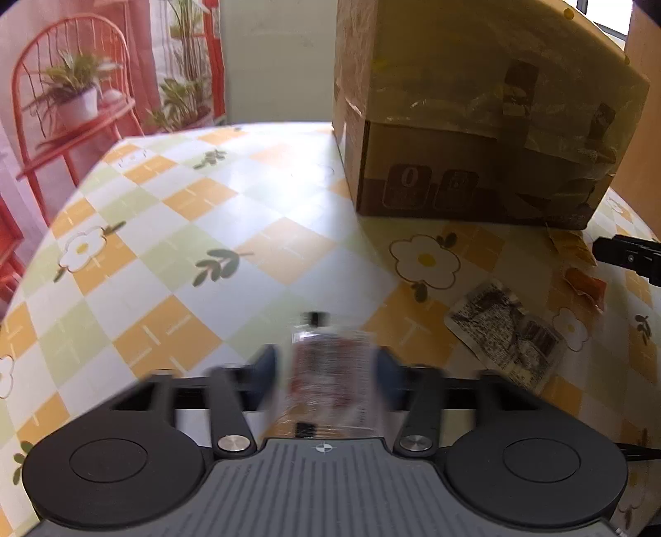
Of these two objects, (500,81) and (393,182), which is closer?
(500,81)

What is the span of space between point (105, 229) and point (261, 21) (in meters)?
1.242

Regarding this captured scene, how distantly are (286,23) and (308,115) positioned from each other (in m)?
0.472

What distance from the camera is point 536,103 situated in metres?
0.152

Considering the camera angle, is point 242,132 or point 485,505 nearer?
point 485,505

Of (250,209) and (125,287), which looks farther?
(250,209)

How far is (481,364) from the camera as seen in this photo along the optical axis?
6.06 inches

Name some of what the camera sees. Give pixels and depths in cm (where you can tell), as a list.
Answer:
- tall brown cardboard box (475, 124): 16.8 cm
- black-and-white snack packet (508, 334): 16.6 cm
- clear red-printed snack packet (330, 371)

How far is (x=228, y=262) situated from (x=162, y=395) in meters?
0.129

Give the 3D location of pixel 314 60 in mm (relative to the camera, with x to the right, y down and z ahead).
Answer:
(-55, -938, 1113)

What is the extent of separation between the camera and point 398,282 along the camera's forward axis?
0.630 ft

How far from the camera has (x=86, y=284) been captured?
17.1 centimetres

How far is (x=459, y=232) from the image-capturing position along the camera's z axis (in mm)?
227

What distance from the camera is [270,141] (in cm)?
32.0

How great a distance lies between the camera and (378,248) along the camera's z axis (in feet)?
0.691

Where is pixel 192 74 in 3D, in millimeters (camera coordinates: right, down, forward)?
(-452, -681, 811)

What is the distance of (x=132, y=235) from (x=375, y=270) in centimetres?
18.4

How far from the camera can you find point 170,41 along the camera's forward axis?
64.6cm
